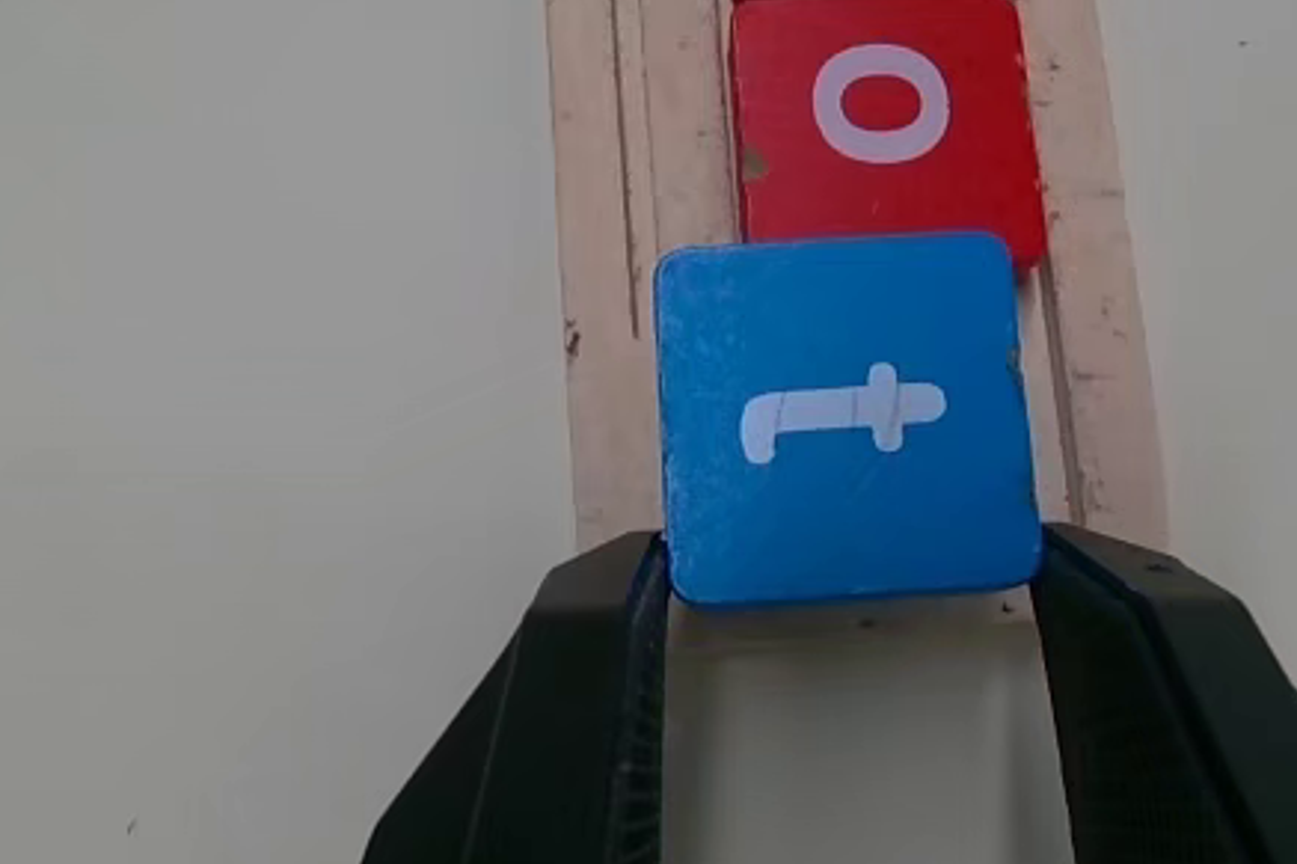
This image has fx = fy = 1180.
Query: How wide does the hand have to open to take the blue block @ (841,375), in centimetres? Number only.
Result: 3.0
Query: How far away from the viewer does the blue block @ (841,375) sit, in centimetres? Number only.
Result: 9.6
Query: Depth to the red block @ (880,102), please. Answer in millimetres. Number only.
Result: 117
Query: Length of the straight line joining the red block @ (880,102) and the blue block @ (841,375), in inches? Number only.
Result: 1.4
